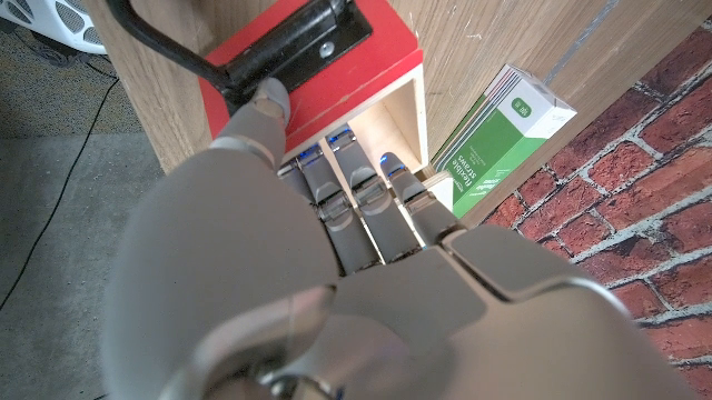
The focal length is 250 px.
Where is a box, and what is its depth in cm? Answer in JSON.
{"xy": [517, 115], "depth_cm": 28.5}
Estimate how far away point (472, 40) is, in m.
0.248
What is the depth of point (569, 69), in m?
0.342
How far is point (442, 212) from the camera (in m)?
0.114
